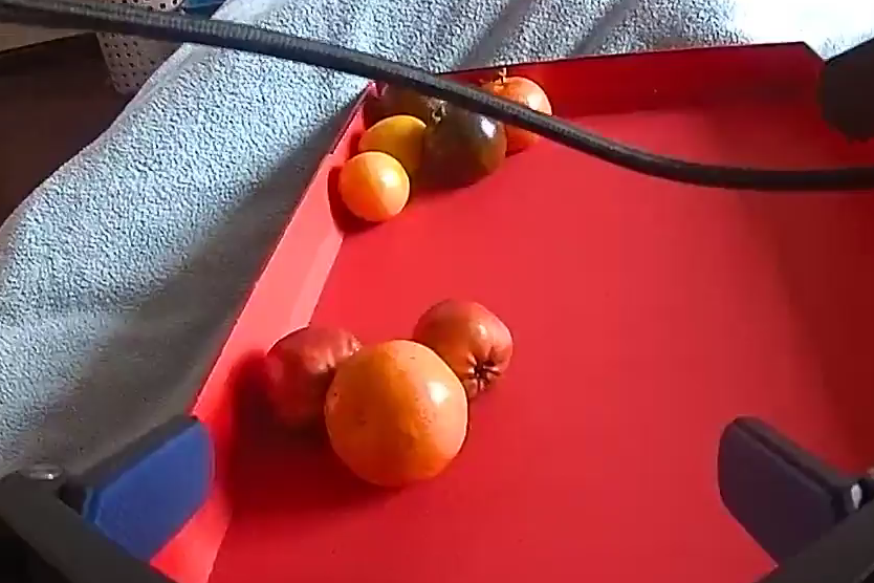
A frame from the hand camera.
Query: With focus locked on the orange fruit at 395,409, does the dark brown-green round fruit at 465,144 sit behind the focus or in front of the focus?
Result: behind the focus
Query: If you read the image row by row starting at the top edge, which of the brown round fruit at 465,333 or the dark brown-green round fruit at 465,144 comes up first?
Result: the dark brown-green round fruit
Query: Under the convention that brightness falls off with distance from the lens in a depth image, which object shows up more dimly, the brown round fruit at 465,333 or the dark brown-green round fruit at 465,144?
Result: the dark brown-green round fruit
